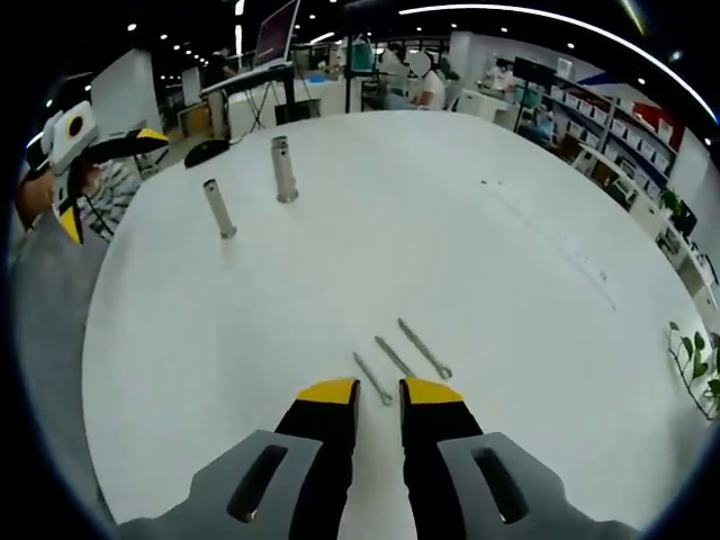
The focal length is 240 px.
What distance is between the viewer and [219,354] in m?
0.135

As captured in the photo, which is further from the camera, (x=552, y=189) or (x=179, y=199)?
(x=552, y=189)

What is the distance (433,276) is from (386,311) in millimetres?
52

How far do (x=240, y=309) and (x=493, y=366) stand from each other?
18.7 centimetres

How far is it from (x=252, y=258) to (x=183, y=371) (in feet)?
0.379

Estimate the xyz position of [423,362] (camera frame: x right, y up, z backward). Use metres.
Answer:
(0.033, -0.056, -0.142)

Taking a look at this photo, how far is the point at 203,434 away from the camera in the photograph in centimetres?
9.6

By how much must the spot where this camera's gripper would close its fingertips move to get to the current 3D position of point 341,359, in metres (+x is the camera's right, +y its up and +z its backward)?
(-0.023, 0.009, -0.016)

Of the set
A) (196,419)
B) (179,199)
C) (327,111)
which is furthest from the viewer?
(327,111)

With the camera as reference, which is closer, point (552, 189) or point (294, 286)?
point (294, 286)

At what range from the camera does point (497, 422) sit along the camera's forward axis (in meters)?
0.113

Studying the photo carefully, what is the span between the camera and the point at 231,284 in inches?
6.88

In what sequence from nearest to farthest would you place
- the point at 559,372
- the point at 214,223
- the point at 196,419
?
the point at 196,419 < the point at 559,372 < the point at 214,223

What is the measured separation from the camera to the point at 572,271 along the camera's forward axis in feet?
0.661

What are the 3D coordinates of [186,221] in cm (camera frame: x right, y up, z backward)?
(-23.9, 6.9, -23.4)

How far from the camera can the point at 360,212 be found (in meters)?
0.241

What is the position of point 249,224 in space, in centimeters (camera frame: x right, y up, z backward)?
(-13.0, 5.3, -22.6)

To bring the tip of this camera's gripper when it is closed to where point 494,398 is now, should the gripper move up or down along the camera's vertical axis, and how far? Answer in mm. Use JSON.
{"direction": "down", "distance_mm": 18}

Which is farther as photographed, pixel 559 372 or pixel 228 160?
pixel 228 160

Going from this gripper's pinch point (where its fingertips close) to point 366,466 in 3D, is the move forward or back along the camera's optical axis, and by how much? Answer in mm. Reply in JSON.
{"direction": "back", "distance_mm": 26}

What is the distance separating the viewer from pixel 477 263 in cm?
20.1

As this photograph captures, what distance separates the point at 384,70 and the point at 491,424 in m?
3.295

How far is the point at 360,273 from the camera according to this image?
187mm

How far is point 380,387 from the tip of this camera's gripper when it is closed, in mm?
7

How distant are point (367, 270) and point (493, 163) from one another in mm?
367

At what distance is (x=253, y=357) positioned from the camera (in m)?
0.137

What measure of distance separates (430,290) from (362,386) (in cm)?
8.8
